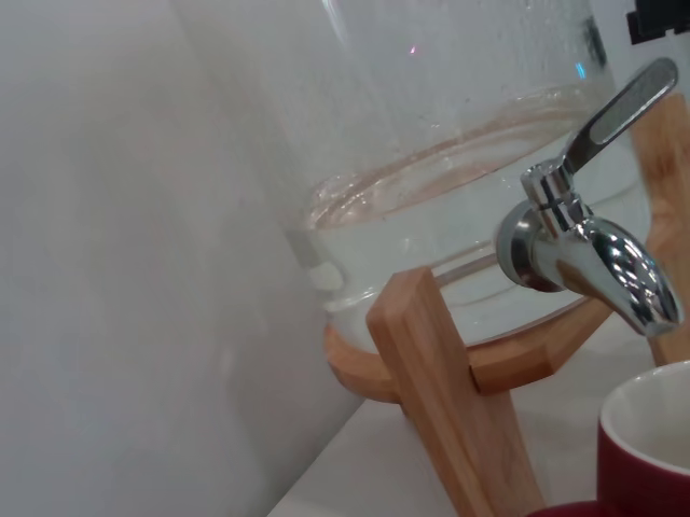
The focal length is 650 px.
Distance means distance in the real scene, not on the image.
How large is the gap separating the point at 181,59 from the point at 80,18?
2.41 inches

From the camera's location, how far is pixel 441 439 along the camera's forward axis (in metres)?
0.214

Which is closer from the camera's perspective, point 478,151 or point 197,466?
point 478,151

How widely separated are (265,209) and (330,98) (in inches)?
6.39

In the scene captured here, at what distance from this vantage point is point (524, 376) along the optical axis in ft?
0.737

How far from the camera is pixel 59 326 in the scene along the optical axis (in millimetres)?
311

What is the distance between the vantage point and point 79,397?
31.5 centimetres

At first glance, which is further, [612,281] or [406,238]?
[406,238]

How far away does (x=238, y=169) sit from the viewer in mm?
404

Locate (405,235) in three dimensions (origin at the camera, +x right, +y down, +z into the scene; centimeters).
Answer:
(2.5, -1.0, 23.7)

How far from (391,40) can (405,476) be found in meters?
0.228

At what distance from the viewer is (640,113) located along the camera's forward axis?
0.194m

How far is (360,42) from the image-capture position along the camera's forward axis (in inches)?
9.81

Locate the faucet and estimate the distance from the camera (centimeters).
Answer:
(588,253), 19.5 centimeters

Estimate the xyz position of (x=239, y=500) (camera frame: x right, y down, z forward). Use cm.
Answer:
(-5.6, 13.7, 37.8)

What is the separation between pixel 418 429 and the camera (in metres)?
0.218

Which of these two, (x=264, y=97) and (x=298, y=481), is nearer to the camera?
(x=264, y=97)

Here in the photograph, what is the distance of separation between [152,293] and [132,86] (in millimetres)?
111
